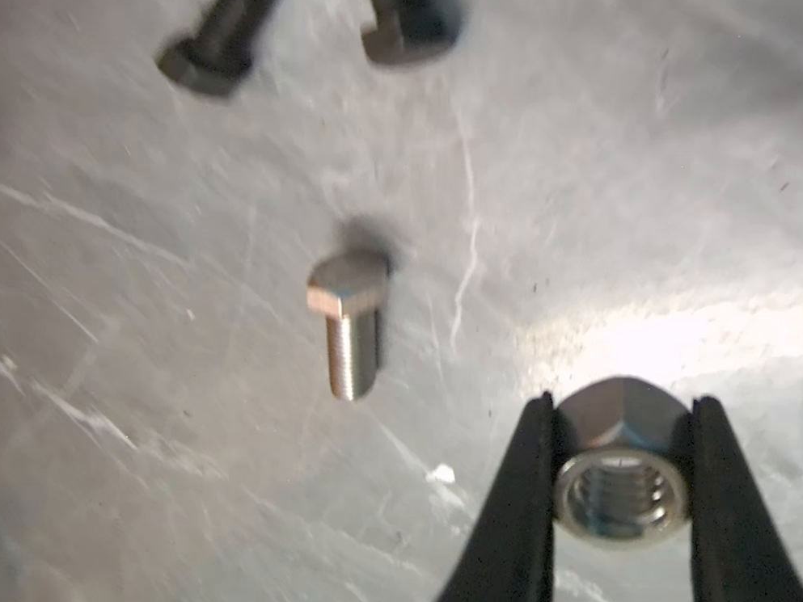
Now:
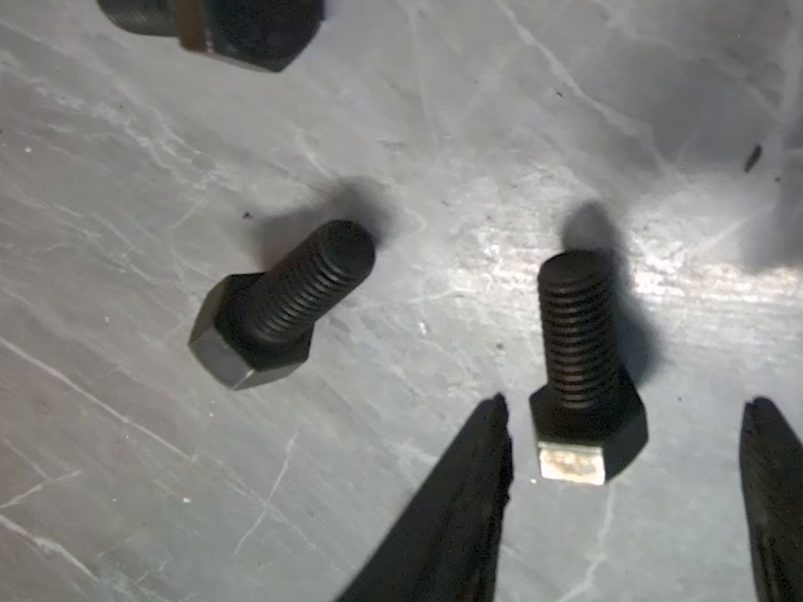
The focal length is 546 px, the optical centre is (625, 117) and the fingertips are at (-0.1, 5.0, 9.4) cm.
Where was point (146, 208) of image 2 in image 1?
[143, 35]
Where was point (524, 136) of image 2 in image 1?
out of view
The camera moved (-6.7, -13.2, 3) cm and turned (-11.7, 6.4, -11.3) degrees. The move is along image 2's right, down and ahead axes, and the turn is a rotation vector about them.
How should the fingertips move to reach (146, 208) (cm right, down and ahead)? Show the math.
In image 1: (143, 35)
Lens distortion: small
With the camera's turn undone = (143, 35) rotated by (11.7, -6.4, 11.3) degrees = (20, -224)
Parallax in y = -224 - 208 = -432 px
Pixels from centre = -224 - 117 = -341 px
Depth = (focal length * move down - pixels from centre * move ahead) / parallax = (546 * (-13.2) - (-341) * 3) / (-432) = (-7207.2 - (-1023)) / (-432) = -6184.2 / (-432) = 14.3 cm
Right of the camera ≈ -12.6 cm
Down from the camera ≈ 2.2 cm
Offset = (right, down, depth) - fingertips = (-12.6, 2.2, 14.3) - (-0.1, 5.0, 9.4) = (-12.5, -2.8, 4.9) cm
Would closing now pinch that exact spot? no
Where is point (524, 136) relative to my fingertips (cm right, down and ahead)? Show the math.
In image 1: out of view, so can't triangulate
Estimated depth ≈ 11.6 cm
Right of the camera = (x - centre x) * depth / focal length = (524 - 625) * 11.6 / 546 = -2.1 cm
Down from the camera = (y - centre y) * depth / focal length = (136 - 117) * 11.6 / 546 = 0.4 cm
Offset = (right, down, depth) - fingertips = (-2.1, 0.4, 11.6) - (-0.1, 5.0, 9.4) = (-2.0, -4.6, 2.2) cm
Would closing now pinch that exact spot? no
